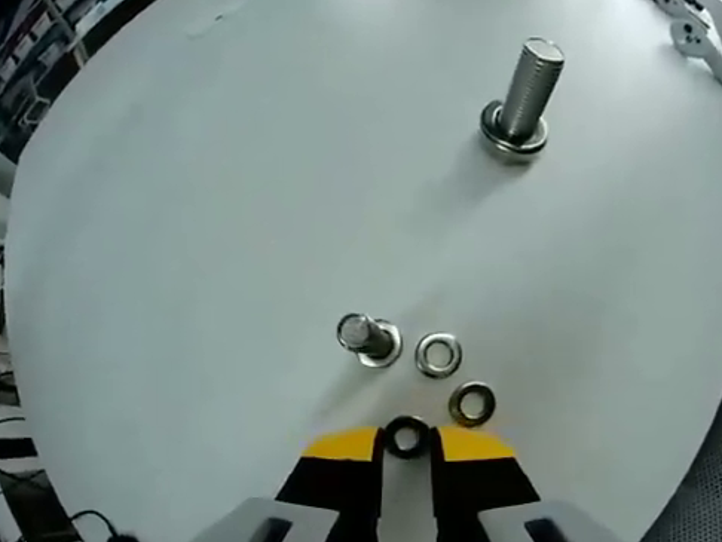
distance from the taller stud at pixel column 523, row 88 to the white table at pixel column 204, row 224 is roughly 0.171 m
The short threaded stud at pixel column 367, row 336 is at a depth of 0.076 m.
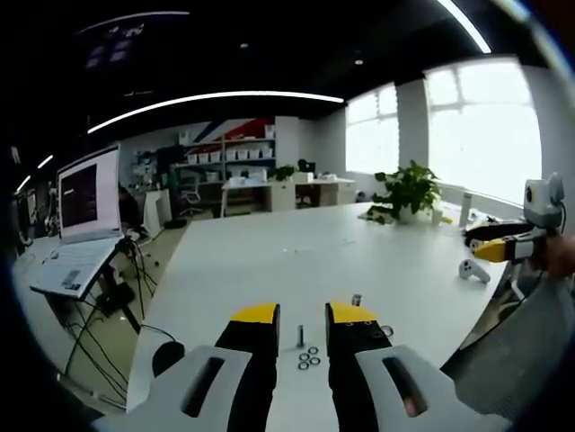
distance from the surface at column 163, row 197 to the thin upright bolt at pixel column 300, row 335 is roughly 3.894 m
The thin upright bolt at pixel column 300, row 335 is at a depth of 0.284 m.
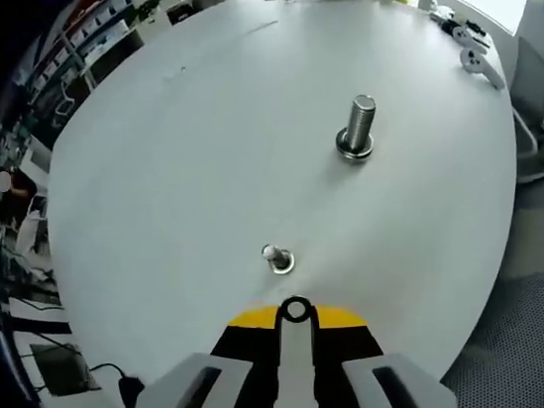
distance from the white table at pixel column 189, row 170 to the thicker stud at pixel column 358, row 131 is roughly 0.175 m
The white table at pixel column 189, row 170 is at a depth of 0.218 m.
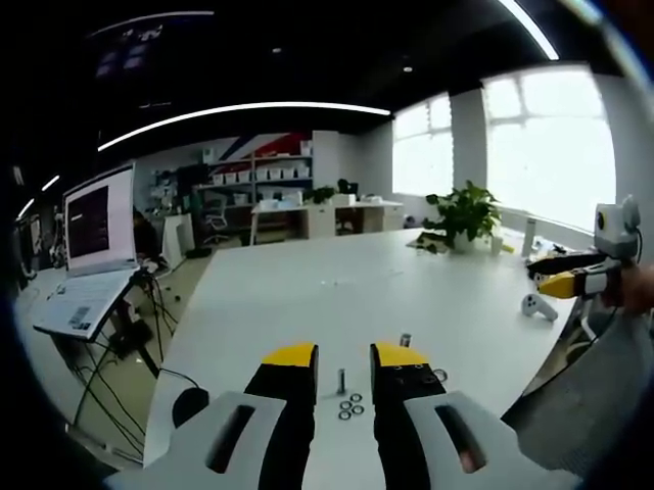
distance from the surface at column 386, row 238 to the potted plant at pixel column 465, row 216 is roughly 0.495 m
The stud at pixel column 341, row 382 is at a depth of 0.283 m.
